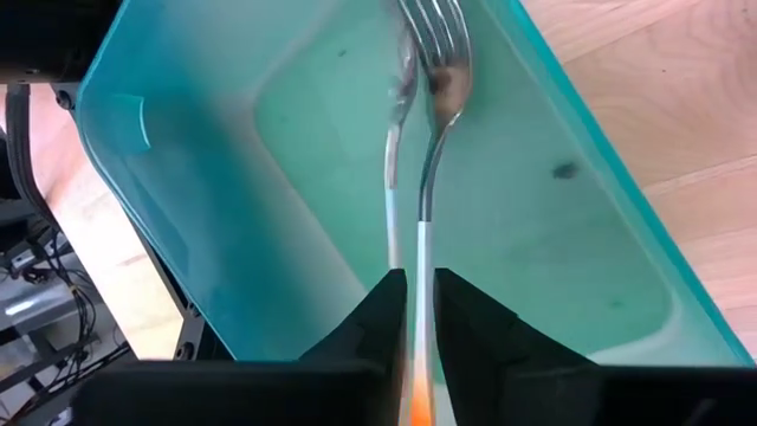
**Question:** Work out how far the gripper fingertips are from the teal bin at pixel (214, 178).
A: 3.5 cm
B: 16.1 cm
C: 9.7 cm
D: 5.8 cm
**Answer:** C

